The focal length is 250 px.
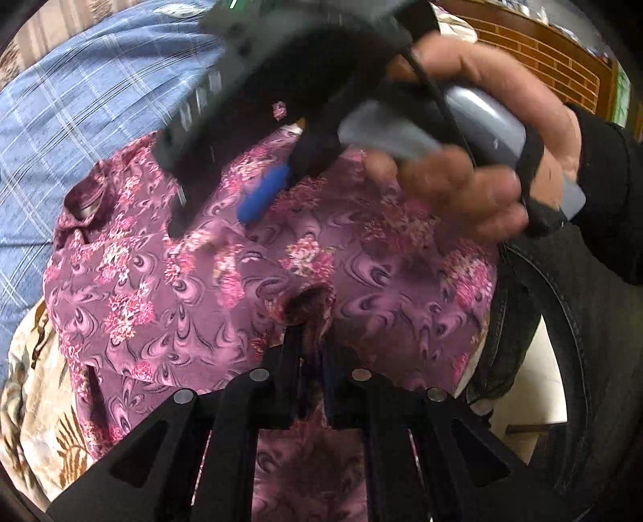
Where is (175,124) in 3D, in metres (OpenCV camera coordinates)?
(-0.052, -0.053, 0.074)

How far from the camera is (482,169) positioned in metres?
0.07

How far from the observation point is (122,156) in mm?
294

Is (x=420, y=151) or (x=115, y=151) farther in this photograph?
(x=115, y=151)

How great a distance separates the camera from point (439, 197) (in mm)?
83

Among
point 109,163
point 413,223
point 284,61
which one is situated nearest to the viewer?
point 284,61

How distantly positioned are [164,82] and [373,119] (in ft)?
1.60

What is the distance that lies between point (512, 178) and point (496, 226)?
0.02 meters

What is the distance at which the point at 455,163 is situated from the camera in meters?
0.07

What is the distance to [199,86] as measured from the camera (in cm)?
6.6

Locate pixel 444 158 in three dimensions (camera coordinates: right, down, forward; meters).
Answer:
(0.051, -0.040, 0.078)

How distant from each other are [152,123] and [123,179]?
140 mm

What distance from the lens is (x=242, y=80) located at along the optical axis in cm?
6.2

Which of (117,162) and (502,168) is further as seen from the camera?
(117,162)

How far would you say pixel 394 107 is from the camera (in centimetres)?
8.0

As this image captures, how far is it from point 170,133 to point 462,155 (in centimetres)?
11.1

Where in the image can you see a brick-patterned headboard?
(542,52)

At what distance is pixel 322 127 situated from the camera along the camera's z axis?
0.304 ft

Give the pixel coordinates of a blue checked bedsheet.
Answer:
(80, 120)
